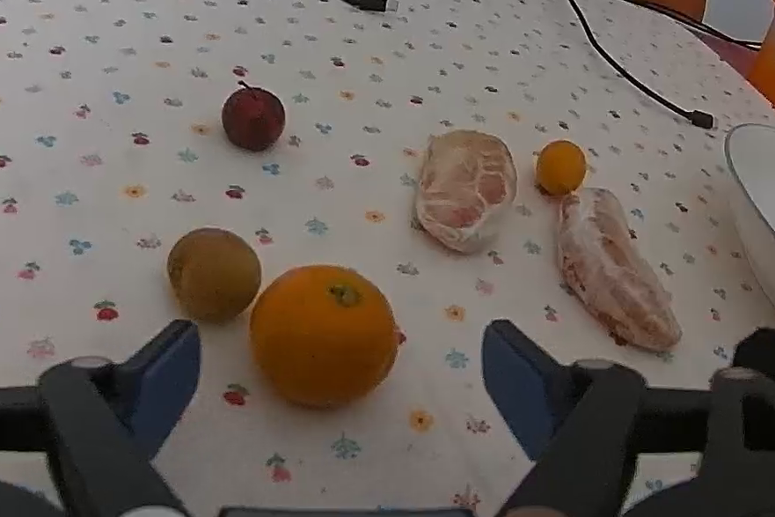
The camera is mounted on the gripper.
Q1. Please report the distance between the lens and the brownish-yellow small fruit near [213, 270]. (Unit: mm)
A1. 178 mm

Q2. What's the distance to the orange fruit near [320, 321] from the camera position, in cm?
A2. 15.9 cm

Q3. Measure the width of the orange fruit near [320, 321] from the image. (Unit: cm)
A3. 3.7 cm

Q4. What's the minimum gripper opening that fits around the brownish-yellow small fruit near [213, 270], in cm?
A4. 2.6 cm

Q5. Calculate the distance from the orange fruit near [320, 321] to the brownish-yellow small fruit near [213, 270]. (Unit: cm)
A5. 3.7 cm

